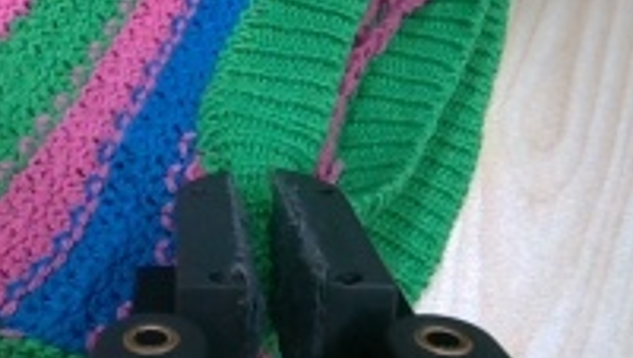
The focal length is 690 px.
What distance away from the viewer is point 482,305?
0.144 metres

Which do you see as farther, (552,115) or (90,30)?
(552,115)

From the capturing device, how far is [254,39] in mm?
129

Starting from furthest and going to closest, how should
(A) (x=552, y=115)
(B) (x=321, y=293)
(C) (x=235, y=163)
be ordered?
(A) (x=552, y=115) → (C) (x=235, y=163) → (B) (x=321, y=293)

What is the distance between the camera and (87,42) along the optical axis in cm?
11.6

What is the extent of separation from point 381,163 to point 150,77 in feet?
0.146

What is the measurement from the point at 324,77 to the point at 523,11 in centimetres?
8.3

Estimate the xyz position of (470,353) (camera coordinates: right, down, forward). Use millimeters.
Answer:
(15, 17, 71)

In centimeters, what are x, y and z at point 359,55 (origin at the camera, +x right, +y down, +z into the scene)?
(0.8, -2.6, 14.7)

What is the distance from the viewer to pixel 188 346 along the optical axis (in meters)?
0.067

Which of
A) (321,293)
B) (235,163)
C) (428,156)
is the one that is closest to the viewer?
(321,293)

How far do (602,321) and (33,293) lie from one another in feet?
0.374

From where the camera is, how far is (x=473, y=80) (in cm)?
15.7

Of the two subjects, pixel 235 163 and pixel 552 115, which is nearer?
pixel 235 163

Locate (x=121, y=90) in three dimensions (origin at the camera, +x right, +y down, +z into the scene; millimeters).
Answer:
(-33, -15, 113)

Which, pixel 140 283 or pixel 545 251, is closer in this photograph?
pixel 140 283

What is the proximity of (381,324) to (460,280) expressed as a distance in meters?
0.070

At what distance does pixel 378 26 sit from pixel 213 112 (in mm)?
53

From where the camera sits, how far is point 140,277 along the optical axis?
8.6 cm

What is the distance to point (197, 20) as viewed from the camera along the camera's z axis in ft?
0.425

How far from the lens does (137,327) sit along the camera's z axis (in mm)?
68

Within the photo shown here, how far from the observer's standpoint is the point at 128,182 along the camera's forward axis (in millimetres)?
104

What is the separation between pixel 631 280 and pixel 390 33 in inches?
2.85
